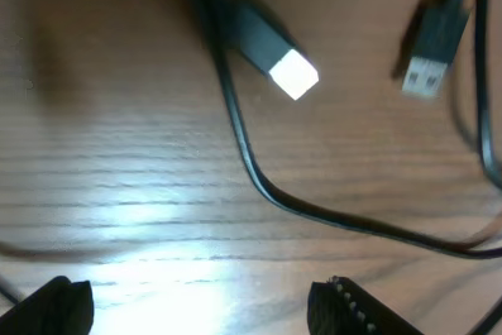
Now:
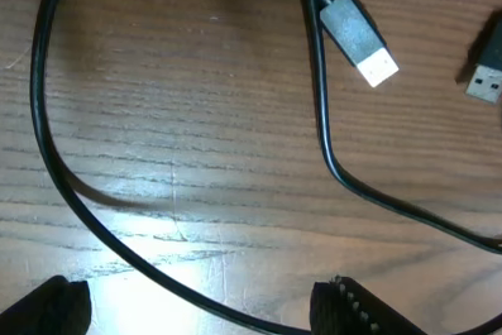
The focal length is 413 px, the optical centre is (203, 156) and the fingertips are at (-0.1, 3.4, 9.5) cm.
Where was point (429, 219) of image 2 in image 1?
[384, 231]
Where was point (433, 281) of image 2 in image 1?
[401, 295]
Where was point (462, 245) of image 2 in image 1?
[427, 255]
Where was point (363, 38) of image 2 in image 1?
[268, 43]
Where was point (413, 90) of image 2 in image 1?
[341, 94]
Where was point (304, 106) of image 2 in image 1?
[219, 126]
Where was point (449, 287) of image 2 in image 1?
[421, 300]
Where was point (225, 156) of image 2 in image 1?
[140, 189]
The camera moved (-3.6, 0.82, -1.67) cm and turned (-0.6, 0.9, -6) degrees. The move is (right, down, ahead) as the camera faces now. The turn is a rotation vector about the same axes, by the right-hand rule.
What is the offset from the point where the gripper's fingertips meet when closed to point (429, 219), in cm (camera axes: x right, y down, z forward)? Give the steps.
Match in image 1: (384, 231)
Lens distortion: small
Corrected for the turn = (384, 231) rotated by (0.6, -0.9, 6) degrees = (367, 244)
Disparity in x = 367 − 429 = -62 px
Pixels from centre = 367 − 203 = 164 px
Depth = (focal length × move right − pixels from centre × move ahead) ÷ disparity = (413 × (-3.6) − 164 × (-1.67)) ÷ (-62) = (-1486.8 − (-273.88)) ÷ (-62) = -1212.92 ÷ (-62) = 19.6 cm
Right of the camera = (x − centre x) × depth ÷ focal length = (429 − 203) × 19.6 ÷ 413 = 10.7 cm
Down from the camera = (y − centre y) × depth ÷ focal length = (219 − 156) × 19.6 ÷ 413 = 3.0 cm
Offset = (right, down, depth) − fingertips = (10.7, 3.0, 19.6) − (-0.1, 3.4, 9.5) = (10.8, -0.4, 10.1) cm
Between the fingers? no
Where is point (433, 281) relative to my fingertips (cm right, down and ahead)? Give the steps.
Match in image 1: (401, 295)
Lens distortion: small
Corrected for the turn = (401, 295) rotated by (0.6, -0.9, 6) degrees = (377, 309)
Disparity in x = 377 − 433 = -56 px
Pixels from centre = 377 − 203 = 174 px
Depth = (focal length × move right − pixels from centre × move ahead) ÷ disparity = (413 × (-3.6) − 174 × (-1.67)) ÷ (-56) = (-1486.8 − (-290.58)) ÷ (-56) = -1196.22 ÷ (-56) = 21.4 cm
Right of the camera ≈ 12.1 cm
Down from the camera ≈ 6.6 cm
Offset = (right, down, depth) − fingertips = (12.1, 6.6, 21.4) − (-0.1, 3.4, 9.5) = (12.2, 3.2, 11.9) cm
Between the fingers? no
